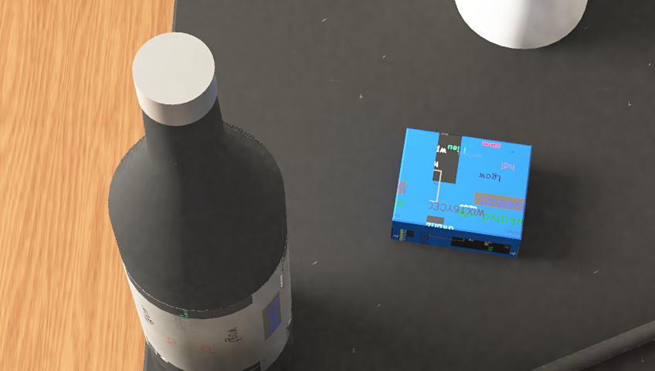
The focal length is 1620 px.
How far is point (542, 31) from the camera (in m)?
0.92
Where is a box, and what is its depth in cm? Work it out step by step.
Pixel: (462, 192)
Edge pixels: (399, 183), (525, 201)
Apparent size = sqrt((525 - 399)^2 + (201 - 183)^2) = 127 px
Real size: about 6.8 cm
Depth = focal length * real size / apparent size = 1620 * 6.8 / 127 = 86.7 cm
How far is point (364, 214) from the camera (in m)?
0.89
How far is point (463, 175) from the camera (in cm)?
87.3
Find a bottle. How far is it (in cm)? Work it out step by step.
Pixel: (201, 222)
Edge pixels: (108, 208), (285, 198)
Apparent size = sqrt((285 - 108)^2 + (208 - 198)^2) = 177 px
Real size: about 7.5 cm
Depth = focal length * real size / apparent size = 1620 * 7.5 / 177 = 68.6 cm
